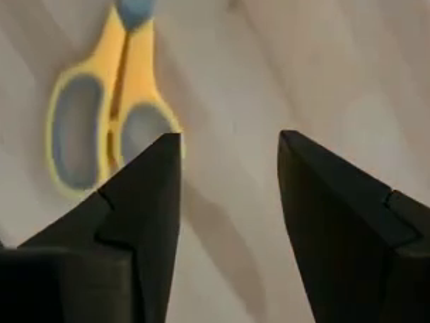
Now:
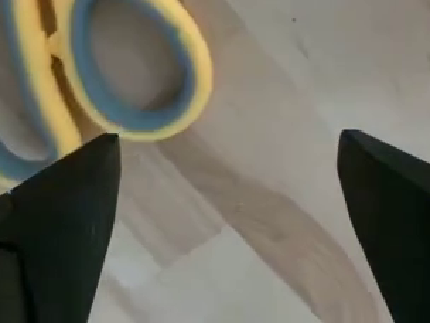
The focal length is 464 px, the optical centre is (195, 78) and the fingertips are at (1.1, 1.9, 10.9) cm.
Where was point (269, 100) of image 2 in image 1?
[215, 161]
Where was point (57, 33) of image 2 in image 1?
[116, 120]
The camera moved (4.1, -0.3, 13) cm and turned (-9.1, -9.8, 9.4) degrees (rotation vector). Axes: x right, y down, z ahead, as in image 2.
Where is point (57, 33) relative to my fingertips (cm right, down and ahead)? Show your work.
In image 1: (116, 120)
Lens distortion: small
Corrected for the turn = (116, 120) rotated by (9.1, 9.8, -9.4) degrees = (198, 52)
Parallax in x = 198 − 57 = 141 px
Pixels from centre = 198 − 195 = 3 px
Depth = (focal length × move right − pixels from centre × move ahead) ÷ parallax = (464 × 4.1 − 3 × 13) ÷ 141 = (1902.4 − 39) ÷ 141 = 1863.4 ÷ 141 = 13.2 cm
Right of the camera = (x − centre x) × depth ÷ focal length = (57 − 195) × 13.2 ÷ 464 = -3.9 cm
Down from the camera = (y − centre y) × depth ÷ focal length = (33 − 78) × 13.2 ÷ 464 = -1.3 cm
Offset = (right, down, depth) − fingertips = (-3.9, -1.3, 13.2) − (1.1, 1.9, 10.9) = (-5.0, -3.2, 2.3) cm
Would the fingertips close on that exact spot? no
